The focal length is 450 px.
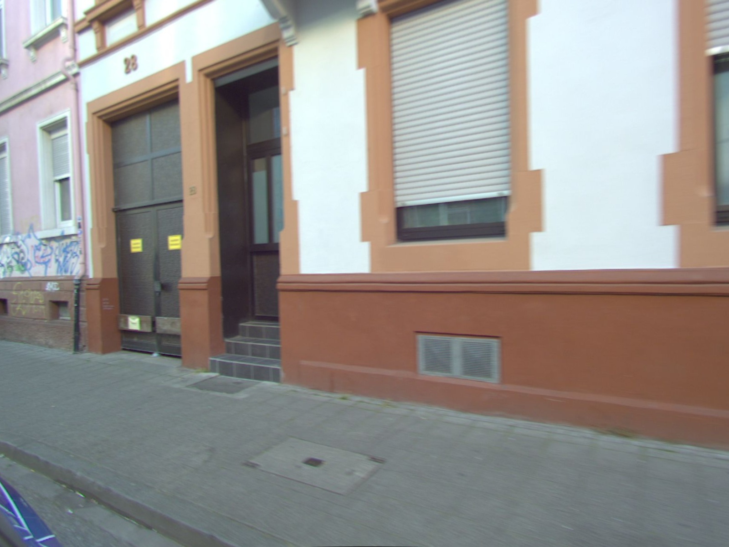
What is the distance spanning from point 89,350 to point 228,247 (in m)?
3.44

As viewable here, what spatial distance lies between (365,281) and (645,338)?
2414 millimetres

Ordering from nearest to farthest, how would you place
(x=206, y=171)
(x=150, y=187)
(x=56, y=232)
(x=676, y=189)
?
(x=676, y=189)
(x=206, y=171)
(x=150, y=187)
(x=56, y=232)

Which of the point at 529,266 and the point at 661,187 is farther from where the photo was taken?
the point at 529,266

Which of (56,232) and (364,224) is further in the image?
(56,232)

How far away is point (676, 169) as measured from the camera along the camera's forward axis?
3183 millimetres

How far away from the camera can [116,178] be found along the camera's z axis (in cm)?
756

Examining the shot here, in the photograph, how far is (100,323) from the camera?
24.2 ft

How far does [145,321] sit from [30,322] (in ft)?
11.1

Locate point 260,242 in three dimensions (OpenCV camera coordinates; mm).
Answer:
(-1485, -425, 6509)

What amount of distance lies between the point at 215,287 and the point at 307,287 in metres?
1.68

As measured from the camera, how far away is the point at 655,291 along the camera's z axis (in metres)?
3.21

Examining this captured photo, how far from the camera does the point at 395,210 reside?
15.0ft

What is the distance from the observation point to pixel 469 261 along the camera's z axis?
159 inches

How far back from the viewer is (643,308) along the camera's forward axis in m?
3.25

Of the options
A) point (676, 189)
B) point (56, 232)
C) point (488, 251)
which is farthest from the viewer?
point (56, 232)

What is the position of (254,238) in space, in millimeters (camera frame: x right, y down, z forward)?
(-1543, -474, 6374)

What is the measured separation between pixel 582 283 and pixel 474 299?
0.86 m

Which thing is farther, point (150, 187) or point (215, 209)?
point (150, 187)

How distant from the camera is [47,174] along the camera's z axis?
8.46 m

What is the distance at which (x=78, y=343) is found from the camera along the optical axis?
757 centimetres

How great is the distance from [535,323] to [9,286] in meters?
10.2

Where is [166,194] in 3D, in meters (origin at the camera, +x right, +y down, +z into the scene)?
(-2.96, -1.15, 6.81)
